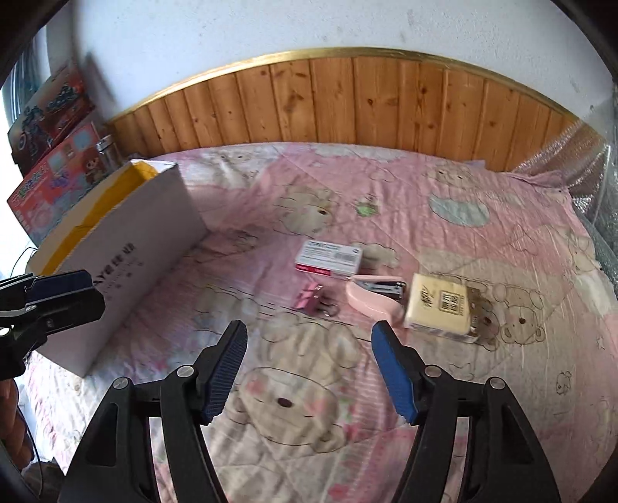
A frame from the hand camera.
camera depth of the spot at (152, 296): 26.6cm
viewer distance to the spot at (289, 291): 25.2cm
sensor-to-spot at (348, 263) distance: 24.9cm
